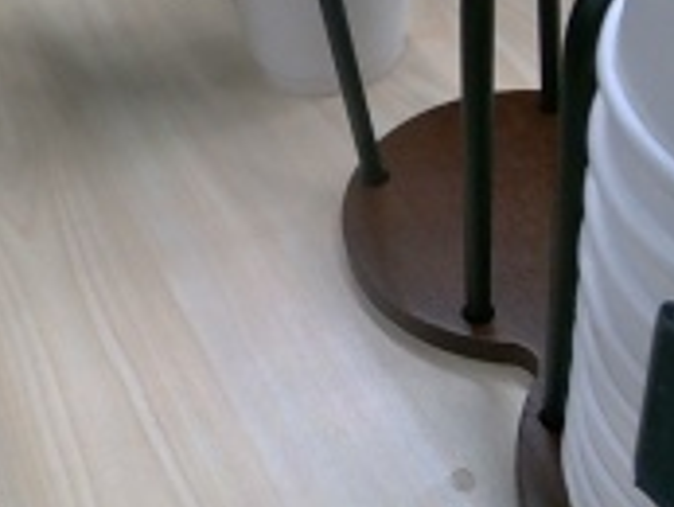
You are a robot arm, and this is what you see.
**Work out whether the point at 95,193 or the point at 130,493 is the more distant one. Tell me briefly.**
Probably the point at 95,193.

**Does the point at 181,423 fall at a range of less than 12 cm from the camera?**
No

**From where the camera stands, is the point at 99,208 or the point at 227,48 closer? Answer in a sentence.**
The point at 99,208 is nearer the lens.

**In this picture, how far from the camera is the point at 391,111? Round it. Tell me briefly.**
Roughly 32 cm from the viewpoint.

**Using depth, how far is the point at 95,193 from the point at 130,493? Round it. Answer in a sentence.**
I'd say 13 cm.

